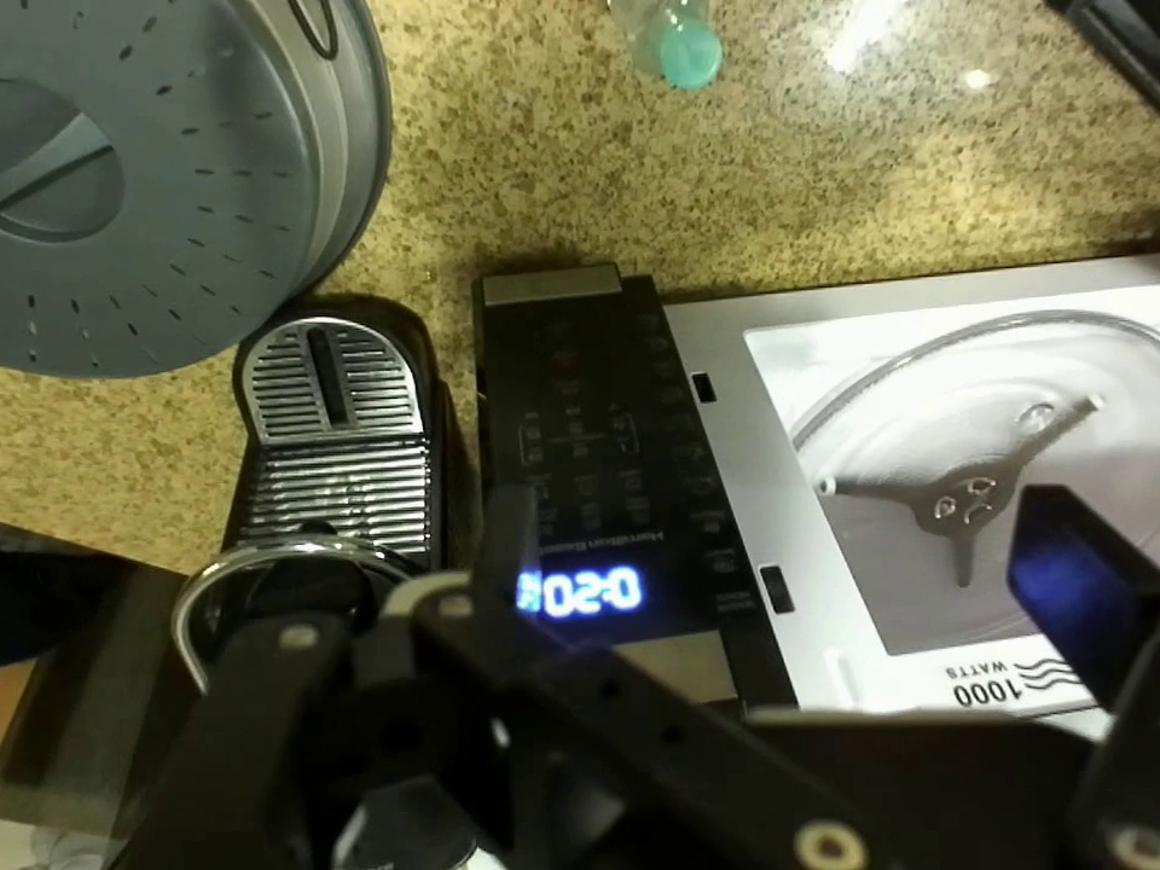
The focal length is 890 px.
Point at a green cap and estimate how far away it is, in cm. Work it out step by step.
Position in the image: (689, 44)
Endpoints: (659, 53), (721, 53)
Apparent span = 721 - 659 = 62 px
Actual span ~ 2.3 cm
Depth = focal length * actual span / apparent span = 890 * 2.3 / 62 = 33.0 cm
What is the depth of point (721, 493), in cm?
35.9
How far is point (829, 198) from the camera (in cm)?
49.7
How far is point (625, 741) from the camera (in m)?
0.084
